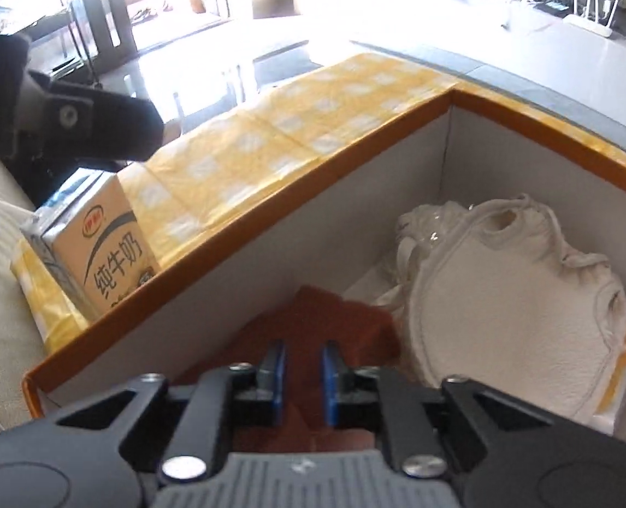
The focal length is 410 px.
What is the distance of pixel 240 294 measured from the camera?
0.194m

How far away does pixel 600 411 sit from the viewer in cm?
16.3

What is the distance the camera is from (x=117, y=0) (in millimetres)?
1691

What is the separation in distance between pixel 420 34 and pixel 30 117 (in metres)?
1.957

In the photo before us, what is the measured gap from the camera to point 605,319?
18.6cm

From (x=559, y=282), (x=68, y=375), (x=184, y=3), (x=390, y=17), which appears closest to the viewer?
(x=68, y=375)

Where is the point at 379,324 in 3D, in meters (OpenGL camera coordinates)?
(0.032, -0.034, -0.190)

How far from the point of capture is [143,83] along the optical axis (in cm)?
166.2

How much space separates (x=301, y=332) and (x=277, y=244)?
0.045 meters

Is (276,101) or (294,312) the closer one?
(294,312)

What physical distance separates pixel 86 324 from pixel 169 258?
86 millimetres

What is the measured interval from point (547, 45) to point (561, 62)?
88mm

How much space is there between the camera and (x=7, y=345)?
0.289m

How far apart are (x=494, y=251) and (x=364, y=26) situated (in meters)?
2.026

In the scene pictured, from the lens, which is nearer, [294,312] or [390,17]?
[294,312]

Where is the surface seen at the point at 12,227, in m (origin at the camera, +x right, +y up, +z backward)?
(-0.406, 0.035, -0.443)

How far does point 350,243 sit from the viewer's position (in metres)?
0.241

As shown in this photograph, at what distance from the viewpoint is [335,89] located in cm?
49.6

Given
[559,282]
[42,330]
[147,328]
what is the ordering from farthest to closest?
[42,330]
[559,282]
[147,328]

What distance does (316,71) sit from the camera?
547mm

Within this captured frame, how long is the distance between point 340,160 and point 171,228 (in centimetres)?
19.8

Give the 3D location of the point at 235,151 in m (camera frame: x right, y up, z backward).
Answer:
(-0.080, 0.107, -0.412)

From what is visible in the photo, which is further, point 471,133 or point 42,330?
point 42,330
